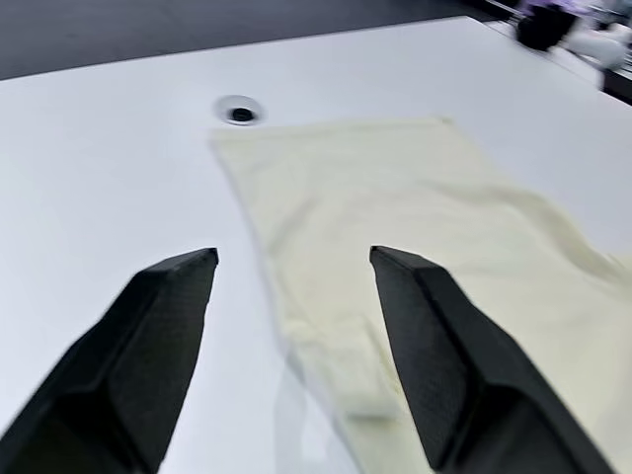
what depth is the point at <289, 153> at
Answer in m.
The depth is 0.353 metres.

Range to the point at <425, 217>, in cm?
Around 32.0 centimetres.

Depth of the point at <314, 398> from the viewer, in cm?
19.7 centimetres from the camera.

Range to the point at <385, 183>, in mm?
Its depth is about 346 millimetres.

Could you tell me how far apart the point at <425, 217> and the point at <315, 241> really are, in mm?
~128 millimetres

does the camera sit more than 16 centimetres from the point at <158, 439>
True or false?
False.

